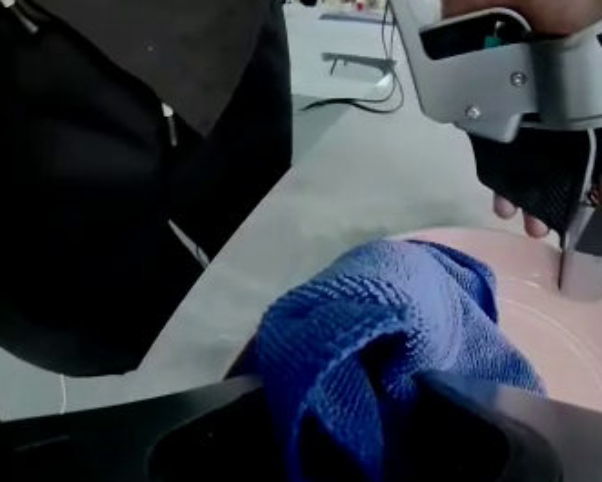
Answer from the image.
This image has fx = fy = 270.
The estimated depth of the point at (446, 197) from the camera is 191 mm.
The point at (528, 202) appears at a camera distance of 115 mm.
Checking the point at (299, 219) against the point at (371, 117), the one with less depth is the point at (299, 219).
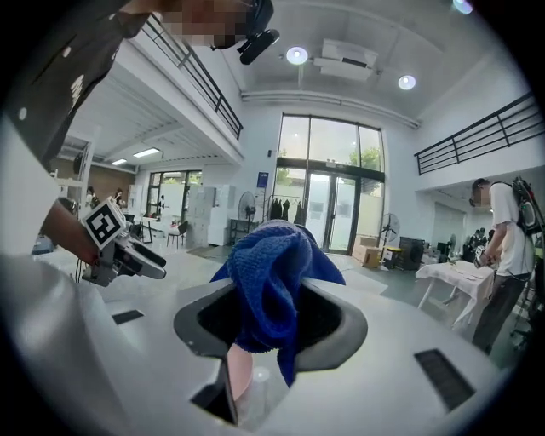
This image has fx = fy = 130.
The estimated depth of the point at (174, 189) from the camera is 4101 mm.
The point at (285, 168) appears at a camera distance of 3677 mm.
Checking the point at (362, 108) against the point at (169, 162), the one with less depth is the point at (362, 108).
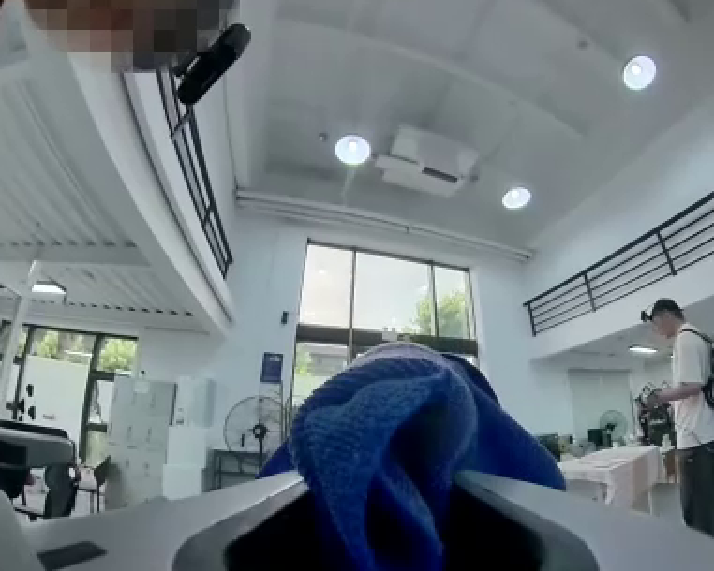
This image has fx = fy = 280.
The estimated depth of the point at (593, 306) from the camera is 3847 mm.
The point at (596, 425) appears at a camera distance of 4553 mm.
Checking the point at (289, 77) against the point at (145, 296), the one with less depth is the point at (145, 296).
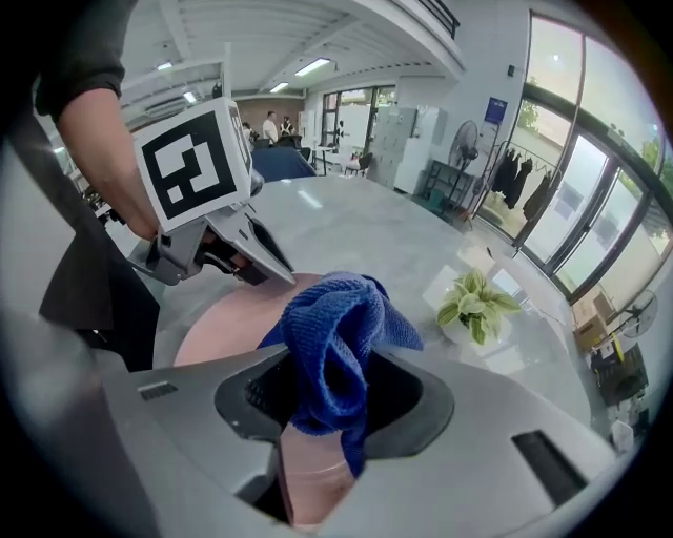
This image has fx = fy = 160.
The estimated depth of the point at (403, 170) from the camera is 2586 mm.
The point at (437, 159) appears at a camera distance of 2203 mm.
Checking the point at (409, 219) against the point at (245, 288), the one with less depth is the point at (245, 288).
